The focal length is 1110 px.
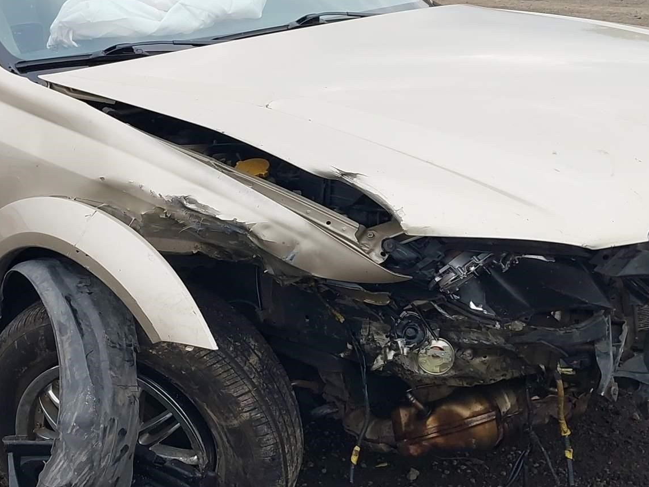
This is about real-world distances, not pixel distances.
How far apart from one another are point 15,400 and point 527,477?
4.77 feet

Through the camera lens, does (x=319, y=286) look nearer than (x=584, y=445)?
Yes

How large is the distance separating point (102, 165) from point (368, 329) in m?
0.73

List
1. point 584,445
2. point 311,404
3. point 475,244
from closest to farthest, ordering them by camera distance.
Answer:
point 475,244 < point 311,404 < point 584,445

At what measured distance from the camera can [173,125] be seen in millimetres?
2690

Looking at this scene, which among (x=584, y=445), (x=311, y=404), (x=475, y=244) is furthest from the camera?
(x=584, y=445)

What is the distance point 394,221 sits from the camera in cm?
236

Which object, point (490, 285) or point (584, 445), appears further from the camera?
point (584, 445)

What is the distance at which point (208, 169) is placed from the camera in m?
2.49

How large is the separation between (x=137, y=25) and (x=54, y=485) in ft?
4.59

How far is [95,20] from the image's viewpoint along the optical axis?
122 inches

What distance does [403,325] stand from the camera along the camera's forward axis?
2.46 meters

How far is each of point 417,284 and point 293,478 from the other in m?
0.63

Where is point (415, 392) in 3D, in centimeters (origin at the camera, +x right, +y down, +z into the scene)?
(21, 34, 263)

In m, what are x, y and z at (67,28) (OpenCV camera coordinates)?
(-0.72, -0.60, 3.05)

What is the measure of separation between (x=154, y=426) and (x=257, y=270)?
458mm

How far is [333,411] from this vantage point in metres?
2.83

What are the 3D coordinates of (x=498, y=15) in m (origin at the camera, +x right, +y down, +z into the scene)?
(0.60, -0.79, 3.89)

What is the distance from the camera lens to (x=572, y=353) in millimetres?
2522

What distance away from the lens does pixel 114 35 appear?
3.08m

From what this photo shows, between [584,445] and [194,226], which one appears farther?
[584,445]

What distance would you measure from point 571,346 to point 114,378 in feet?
3.25

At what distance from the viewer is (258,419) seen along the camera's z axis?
2594mm
